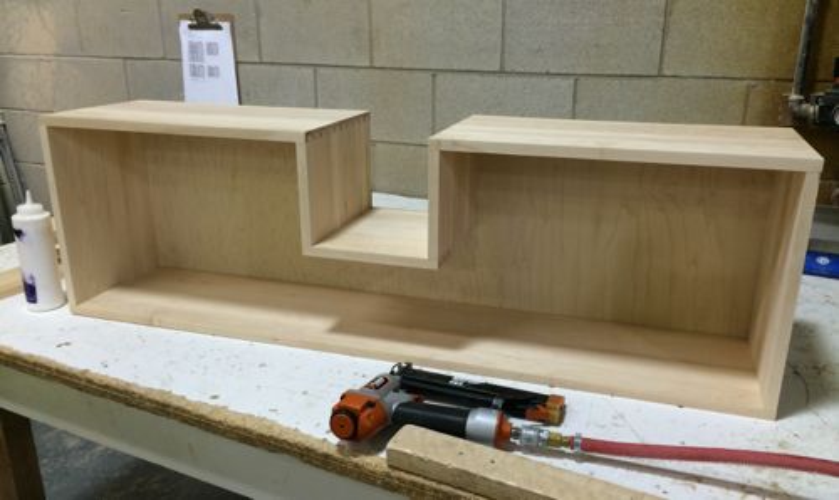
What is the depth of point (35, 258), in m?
1.133
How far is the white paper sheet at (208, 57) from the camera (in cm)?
211.7
